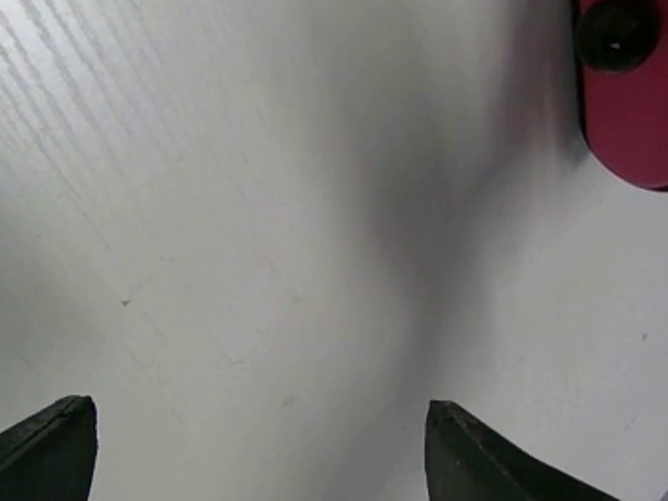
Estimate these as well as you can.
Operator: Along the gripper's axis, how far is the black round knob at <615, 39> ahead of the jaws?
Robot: Roughly 7 in ahead of the tips.
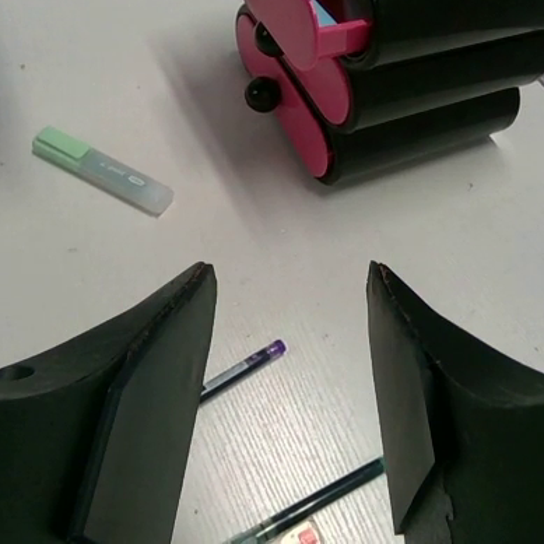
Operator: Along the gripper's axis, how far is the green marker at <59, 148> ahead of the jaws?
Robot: Roughly 9 in ahead of the tips.
